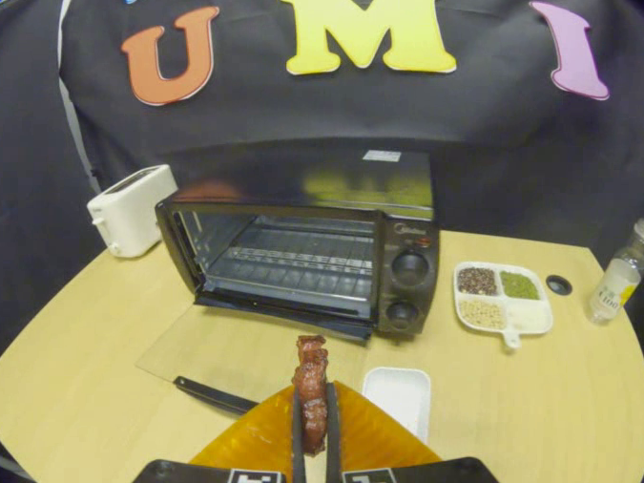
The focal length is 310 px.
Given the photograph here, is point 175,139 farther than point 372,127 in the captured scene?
Yes

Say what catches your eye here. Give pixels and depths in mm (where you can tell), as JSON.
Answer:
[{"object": "clear plastic bottle", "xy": [619, 275]}, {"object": "white pop-up toaster", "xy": [132, 209], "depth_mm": 570}, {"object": "light wooden table", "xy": [537, 414], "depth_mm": 234}, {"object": "white divided dish", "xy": [502, 298], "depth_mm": 402}, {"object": "small white rectangular tray", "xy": [399, 395], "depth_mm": 285}, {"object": "black toaster oven", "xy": [308, 247], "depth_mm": 506}]

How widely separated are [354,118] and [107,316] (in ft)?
2.198

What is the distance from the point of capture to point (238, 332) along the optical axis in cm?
40.9

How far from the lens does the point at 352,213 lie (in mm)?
293

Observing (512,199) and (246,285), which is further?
(512,199)

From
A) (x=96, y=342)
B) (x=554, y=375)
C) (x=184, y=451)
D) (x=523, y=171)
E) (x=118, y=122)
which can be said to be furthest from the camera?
(x=118, y=122)

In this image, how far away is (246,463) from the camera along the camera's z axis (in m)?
0.068

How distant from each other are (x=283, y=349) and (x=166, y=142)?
2.278ft

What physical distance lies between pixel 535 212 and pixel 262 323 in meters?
0.667

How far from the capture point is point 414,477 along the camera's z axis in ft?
0.179

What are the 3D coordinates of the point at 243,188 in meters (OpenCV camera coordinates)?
(-0.096, -0.076, 0.367)

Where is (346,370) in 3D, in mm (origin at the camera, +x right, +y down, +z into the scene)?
(31, 179, 342)

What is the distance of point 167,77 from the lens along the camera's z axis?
0.608 metres

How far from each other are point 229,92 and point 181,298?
0.535 meters

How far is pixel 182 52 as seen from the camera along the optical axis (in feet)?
1.854

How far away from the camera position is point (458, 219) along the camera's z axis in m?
0.672

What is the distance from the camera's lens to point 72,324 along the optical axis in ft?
1.428
